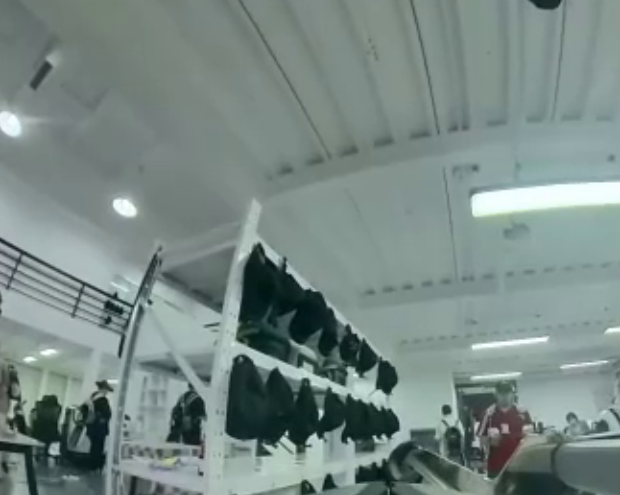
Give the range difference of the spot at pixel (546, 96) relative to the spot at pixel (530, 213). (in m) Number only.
-0.75
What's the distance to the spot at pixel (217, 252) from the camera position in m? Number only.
1.24
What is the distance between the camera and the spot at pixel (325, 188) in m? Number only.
2.13
